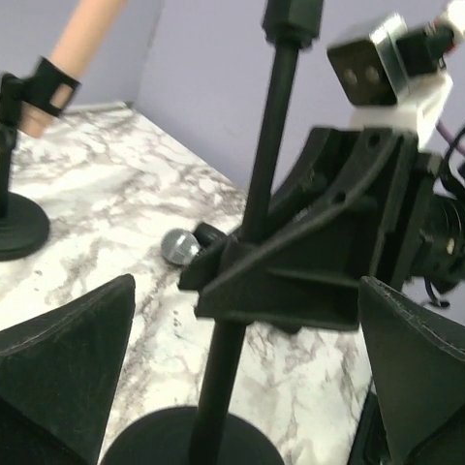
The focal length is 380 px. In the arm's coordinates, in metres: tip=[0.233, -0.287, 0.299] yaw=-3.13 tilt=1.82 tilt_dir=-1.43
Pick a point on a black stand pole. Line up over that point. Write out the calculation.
Black stand pole: at (209, 436)
Where the gripper would land: (149, 442)
Error right in the image ≈ 0.024 m
Error up in the image ≈ -0.007 m
Image right, in the arm's axes = (cos(yaw), sin(yaw)) = (cos(-3.13), sin(-3.13)) = (-1.000, -0.012)
Image up, in the arm's axes = (-sin(yaw), cos(yaw)) = (0.012, -1.000)
Move = error right · image right + error up · image up = 0.024 · (-1.000, -0.012) + (-0.007) · (0.012, -1.000) = (-0.024, 0.007) m
New position = tip + move = (0.233, -0.287) + (-0.024, 0.007) = (0.209, -0.280) m
Length of the move = √((-0.024)² + 0.007²) = 0.025 m
Lined up before moving (within 0.02 m)? 0.025 ≥ 0.02, so no
